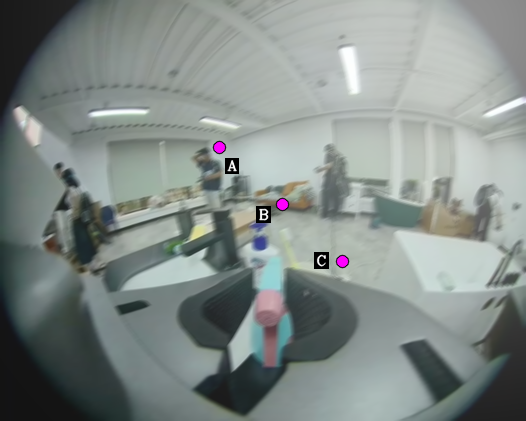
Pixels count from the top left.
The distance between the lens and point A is 4.47 m.
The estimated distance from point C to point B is 2.36 m.
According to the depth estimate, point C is 1.31 m from the camera.
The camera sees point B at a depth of 3.48 m.
